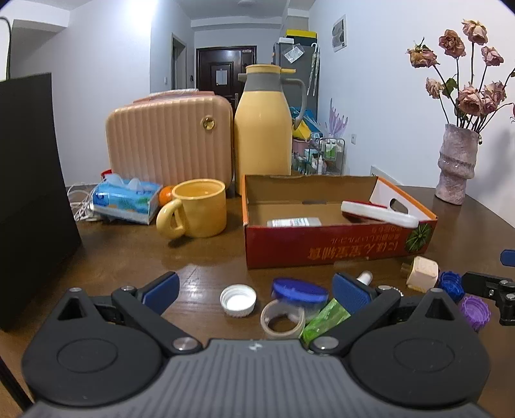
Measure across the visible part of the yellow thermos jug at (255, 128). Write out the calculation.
Real size ≈ 13.3 cm
Edge pixels: (234, 127), (292, 132)
Size in the image = √((292 - 234)² + (132 - 127)²) = 58 px
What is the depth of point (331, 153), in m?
1.94
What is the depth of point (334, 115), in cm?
221.1
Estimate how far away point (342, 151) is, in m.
2.02
